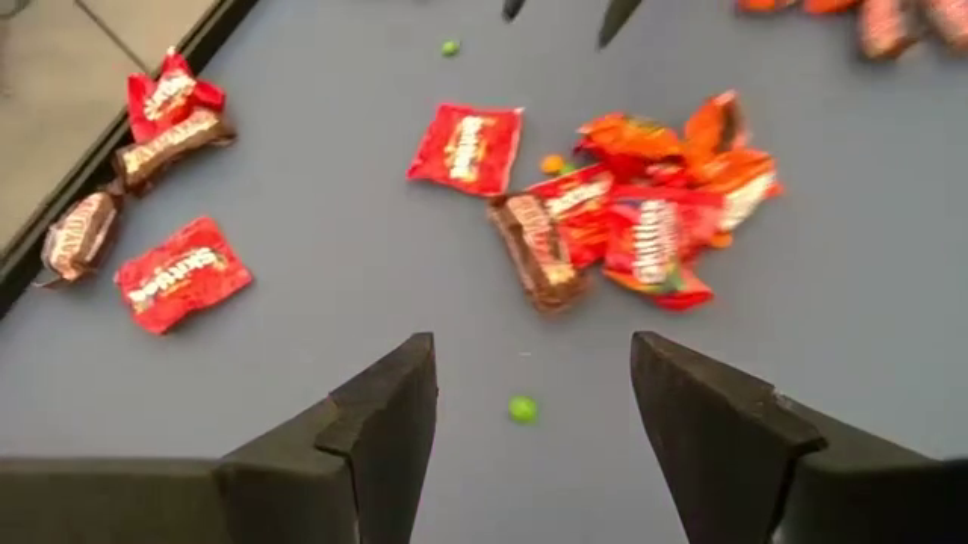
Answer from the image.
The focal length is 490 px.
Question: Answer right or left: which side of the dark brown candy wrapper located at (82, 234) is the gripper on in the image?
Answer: right

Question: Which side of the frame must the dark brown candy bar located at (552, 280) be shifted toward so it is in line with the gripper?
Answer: left

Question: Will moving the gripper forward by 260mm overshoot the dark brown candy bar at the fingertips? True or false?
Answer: true

